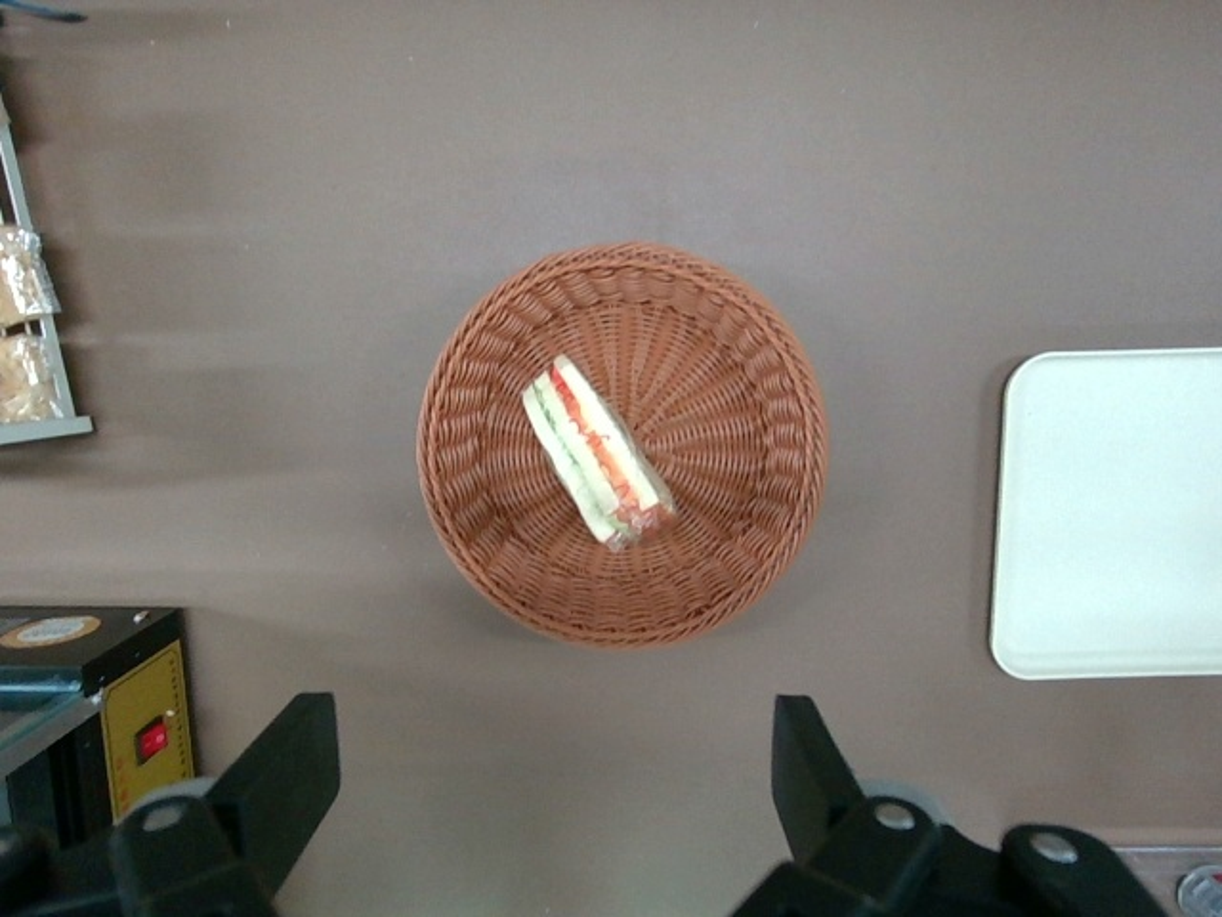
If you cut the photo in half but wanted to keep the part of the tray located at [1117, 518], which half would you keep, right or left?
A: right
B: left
A
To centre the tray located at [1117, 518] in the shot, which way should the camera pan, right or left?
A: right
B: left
A
